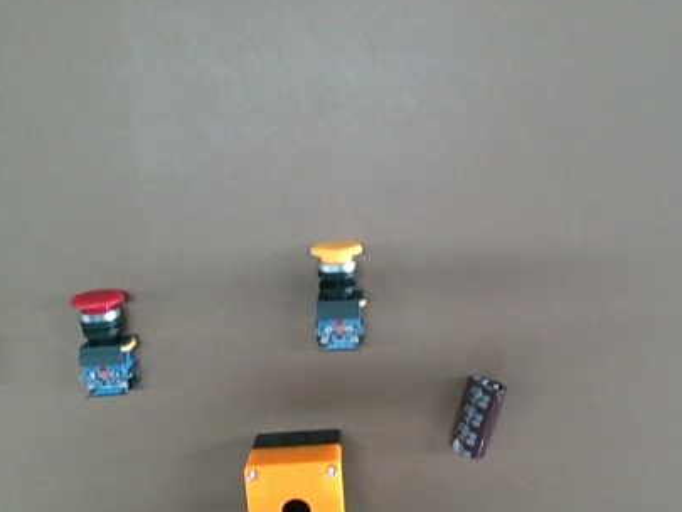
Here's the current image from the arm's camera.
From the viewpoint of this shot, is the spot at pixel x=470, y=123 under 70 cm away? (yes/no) Yes
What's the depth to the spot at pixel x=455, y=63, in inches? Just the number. 19.2
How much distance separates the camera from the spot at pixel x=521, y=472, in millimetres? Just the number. 535
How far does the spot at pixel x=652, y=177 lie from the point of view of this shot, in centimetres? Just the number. 49.8
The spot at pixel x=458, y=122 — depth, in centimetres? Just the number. 49.3
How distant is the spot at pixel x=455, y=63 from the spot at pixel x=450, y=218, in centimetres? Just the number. 11.3
